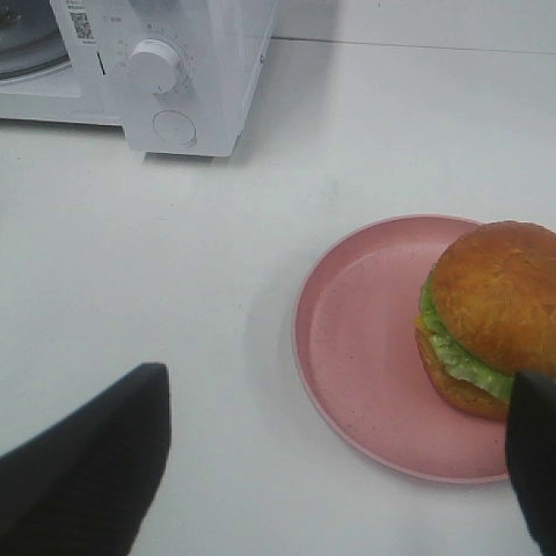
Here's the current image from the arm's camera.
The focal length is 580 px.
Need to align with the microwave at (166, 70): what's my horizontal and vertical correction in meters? Left 0.126 m, then up 0.048 m
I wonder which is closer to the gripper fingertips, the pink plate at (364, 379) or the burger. The burger
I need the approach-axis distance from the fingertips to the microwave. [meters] 0.354 m
